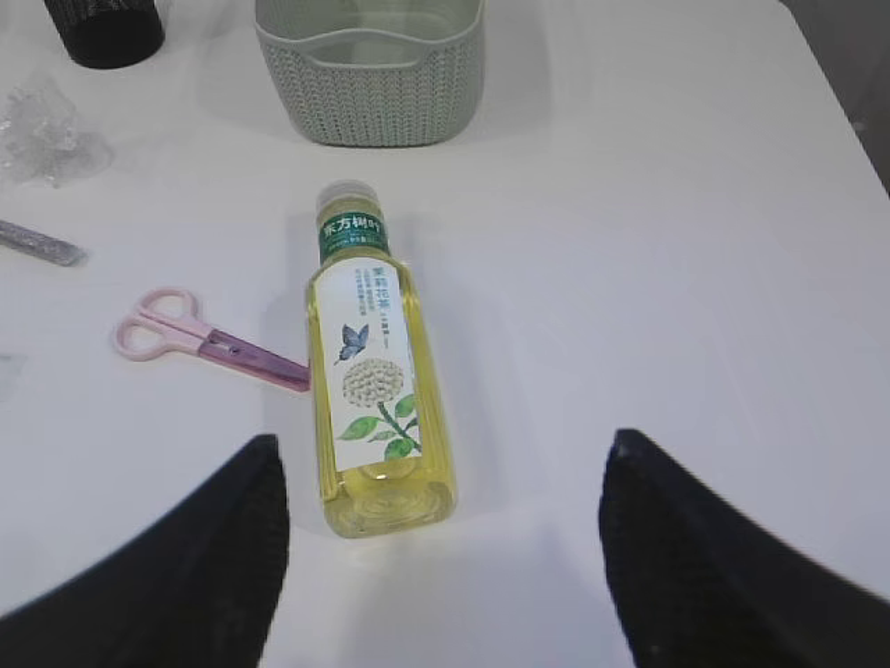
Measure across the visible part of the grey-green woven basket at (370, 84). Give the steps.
Actual span ≈ 14.5 cm
Opposite edges: (270, 73), (483, 73)
Span in the image = 483 − 270 = 213 px
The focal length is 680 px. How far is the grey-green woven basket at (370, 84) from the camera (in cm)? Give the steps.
Distance = focal length × actual span ÷ span in the image = 680 × 14.5 ÷ 213 = 46.3 cm
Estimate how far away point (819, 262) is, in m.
0.438
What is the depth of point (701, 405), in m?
0.377
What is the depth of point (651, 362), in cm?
39.4
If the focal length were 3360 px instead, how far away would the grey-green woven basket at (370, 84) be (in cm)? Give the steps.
Distance = focal length × actual span ÷ span in the image = 3360 × 14.5 ÷ 213 = 228.7 cm
